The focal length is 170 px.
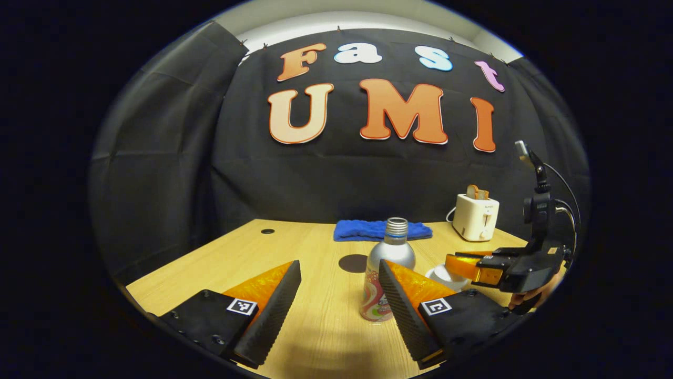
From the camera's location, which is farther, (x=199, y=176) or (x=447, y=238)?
(x=199, y=176)

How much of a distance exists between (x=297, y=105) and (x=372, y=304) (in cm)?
77.2

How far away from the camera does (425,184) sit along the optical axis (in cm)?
60.7

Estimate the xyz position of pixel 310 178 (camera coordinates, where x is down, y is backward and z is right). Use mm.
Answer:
(-60, -652, -99)

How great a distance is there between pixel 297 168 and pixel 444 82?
817 mm

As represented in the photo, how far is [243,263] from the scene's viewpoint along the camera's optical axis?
0.34m

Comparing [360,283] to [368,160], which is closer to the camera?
[360,283]

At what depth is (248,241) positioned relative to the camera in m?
0.48

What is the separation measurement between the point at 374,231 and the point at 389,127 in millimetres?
428

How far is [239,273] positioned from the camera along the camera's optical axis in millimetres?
295

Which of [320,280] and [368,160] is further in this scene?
[368,160]

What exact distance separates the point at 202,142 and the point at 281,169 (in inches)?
18.37

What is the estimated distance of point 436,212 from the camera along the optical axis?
631 millimetres

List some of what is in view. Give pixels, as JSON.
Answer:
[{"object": "wooden table", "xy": [320, 326]}, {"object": "water bottle", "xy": [393, 250]}]

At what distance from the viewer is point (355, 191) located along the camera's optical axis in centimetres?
64.0

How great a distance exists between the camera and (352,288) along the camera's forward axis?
0.916 feet

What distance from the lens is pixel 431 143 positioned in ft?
1.84

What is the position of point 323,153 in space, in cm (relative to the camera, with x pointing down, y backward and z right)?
(-16.8, -62.6, -4.8)
